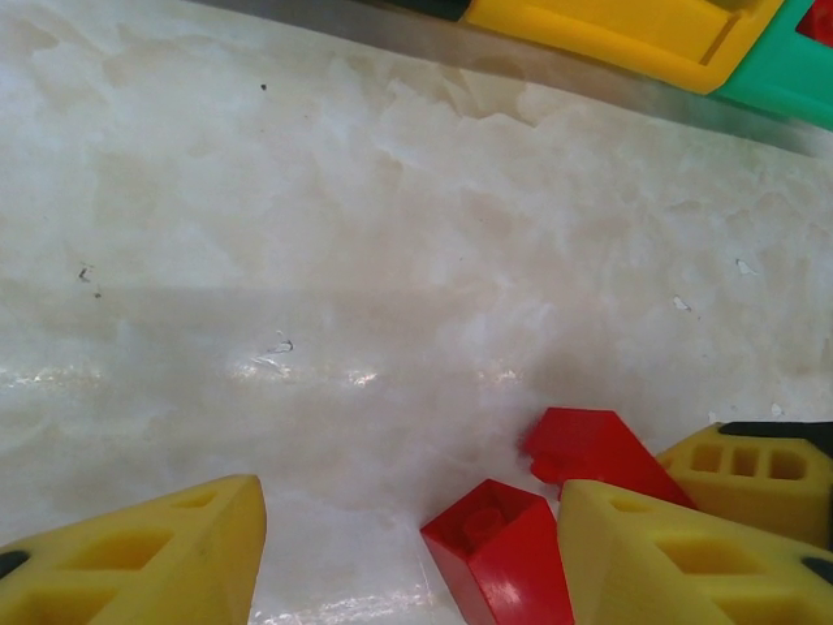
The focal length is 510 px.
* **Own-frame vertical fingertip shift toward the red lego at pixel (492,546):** down
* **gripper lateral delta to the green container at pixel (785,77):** right 15.9 centimeters
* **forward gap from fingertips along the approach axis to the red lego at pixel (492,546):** 3.4 centimeters
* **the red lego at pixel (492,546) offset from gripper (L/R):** right 2.3 centimeters
